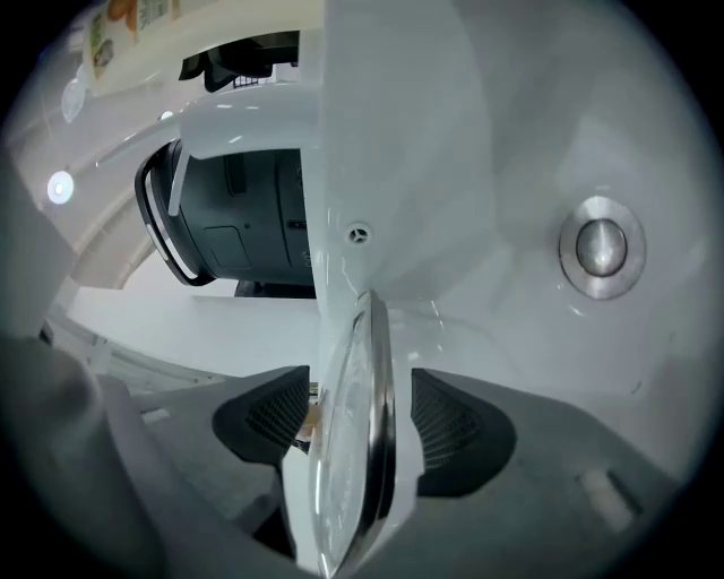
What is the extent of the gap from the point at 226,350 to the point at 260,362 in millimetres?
113

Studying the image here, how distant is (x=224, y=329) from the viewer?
43.4 centimetres

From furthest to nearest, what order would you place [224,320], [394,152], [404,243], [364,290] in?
[224,320]
[364,290]
[404,243]
[394,152]

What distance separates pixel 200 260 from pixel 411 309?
0.665 m

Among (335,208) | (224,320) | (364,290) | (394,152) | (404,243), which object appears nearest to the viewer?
(394,152)

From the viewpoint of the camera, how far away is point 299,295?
0.609 metres

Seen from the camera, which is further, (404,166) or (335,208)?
(335,208)

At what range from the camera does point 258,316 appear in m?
0.483

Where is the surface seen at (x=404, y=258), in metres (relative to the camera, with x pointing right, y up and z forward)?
(0.047, 0.028, 0.174)

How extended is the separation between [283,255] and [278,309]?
171mm

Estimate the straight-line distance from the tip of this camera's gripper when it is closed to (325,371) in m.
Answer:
0.222

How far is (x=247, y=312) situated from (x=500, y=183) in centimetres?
62.3

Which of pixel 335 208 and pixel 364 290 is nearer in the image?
pixel 335 208

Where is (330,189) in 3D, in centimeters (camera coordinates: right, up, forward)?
(-2.3, 7.6, 12.5)

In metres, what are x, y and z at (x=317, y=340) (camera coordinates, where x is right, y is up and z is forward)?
(-0.121, -0.160, 0.471)

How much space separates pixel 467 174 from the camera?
3.94 inches

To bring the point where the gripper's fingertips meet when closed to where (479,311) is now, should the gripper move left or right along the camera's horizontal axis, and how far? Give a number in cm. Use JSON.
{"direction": "right", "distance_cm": 12.5}

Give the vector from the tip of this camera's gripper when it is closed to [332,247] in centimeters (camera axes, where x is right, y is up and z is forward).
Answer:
(-2.2, 9.3, 6.8)

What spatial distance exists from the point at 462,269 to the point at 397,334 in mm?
111

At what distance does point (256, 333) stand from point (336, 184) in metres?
0.490

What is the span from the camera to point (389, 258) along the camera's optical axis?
0.176 metres

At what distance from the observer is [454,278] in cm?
17.1

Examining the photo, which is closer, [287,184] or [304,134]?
[304,134]

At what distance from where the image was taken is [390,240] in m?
0.159

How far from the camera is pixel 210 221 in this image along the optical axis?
1.208 ft

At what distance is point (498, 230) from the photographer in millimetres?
120

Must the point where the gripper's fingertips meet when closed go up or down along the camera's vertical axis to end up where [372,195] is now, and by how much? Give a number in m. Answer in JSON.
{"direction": "up", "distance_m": 0.124}
